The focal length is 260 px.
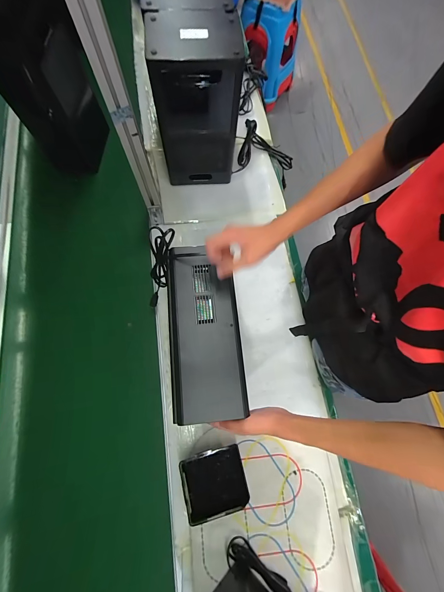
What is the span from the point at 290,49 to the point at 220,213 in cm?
171.3

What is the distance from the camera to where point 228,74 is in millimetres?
534

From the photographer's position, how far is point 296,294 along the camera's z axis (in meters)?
0.747

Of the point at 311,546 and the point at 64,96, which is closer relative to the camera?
the point at 311,546

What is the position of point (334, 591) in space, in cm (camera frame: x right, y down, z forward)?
(24.1, 63.7, 56.3)

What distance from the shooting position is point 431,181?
0.248 meters

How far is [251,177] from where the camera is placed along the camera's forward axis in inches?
33.08

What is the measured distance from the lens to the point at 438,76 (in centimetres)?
24.7

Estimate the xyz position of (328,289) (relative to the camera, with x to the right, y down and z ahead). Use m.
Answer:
(0.198, -0.013, 0.486)

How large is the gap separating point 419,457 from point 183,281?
0.469 m

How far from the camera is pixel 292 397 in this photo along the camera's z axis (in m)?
0.657

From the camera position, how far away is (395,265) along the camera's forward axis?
0.320m

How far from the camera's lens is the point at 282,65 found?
1.784m

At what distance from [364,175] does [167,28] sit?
19.46 inches

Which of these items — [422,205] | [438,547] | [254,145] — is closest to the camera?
[422,205]

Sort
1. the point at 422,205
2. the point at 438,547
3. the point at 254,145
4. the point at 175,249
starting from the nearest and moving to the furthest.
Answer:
the point at 422,205
the point at 175,249
the point at 254,145
the point at 438,547

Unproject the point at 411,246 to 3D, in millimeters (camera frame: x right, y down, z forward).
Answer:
(207, -54, 286)

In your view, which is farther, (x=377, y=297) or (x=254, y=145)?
(x=254, y=145)

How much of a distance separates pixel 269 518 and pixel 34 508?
745 millimetres

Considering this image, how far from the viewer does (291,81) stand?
1.865m

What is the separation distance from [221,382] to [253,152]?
74.0 centimetres

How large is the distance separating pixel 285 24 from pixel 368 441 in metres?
2.155

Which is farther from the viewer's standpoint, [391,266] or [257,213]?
[257,213]
